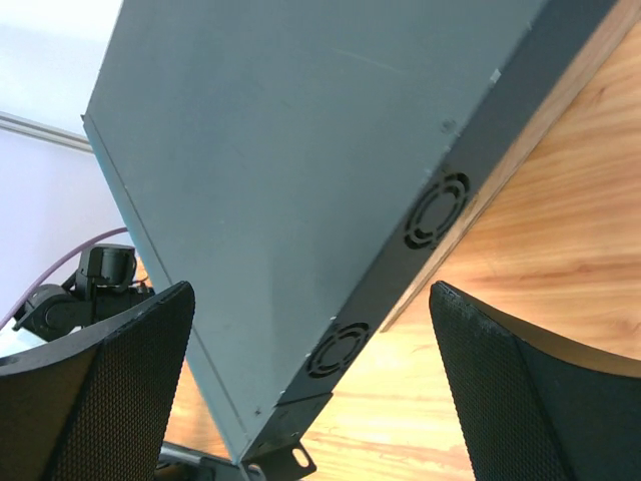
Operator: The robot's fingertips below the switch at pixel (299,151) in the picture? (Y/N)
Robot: Y.
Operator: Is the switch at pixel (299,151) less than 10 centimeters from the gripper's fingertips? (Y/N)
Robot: Y.
